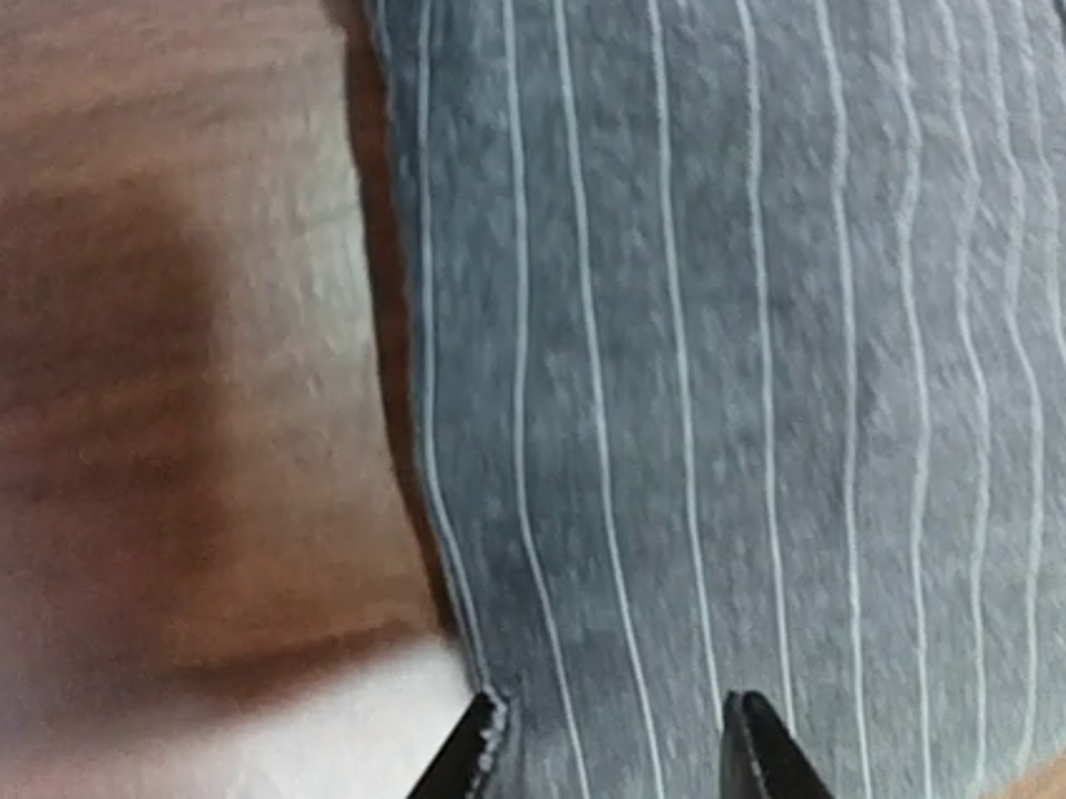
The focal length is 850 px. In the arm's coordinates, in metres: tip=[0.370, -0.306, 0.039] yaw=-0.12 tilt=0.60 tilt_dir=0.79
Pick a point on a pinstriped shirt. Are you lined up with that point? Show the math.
Pinstriped shirt: pixel (868, 104)
Where the gripper would land if lowered vertically: (571, 676)
Error right in the picture ≈ 0.042 m
Error up in the picture ≈ 0.082 m
Picture right, in the arm's axes = (cos(yaw), sin(yaw)) = (cos(-0.12), sin(-0.12)) = (0.993, -0.120)
Picture up, in the arm's axes = (-sin(yaw), cos(yaw)) = (0.120, 0.993)
Move = error right · picture right + error up · picture up = 0.042 · (0.993, -0.120) + 0.082 · (0.120, 0.993) = (0.052, 0.076) m
New position = tip + move = (0.370, -0.306) + (0.052, 0.076) = (0.422, -0.230) m
Length of the move = √(0.052² + 0.076²) = 0.092 m
Lined up (within 0.02 m)? 0.092 ≥ 0.02, so no
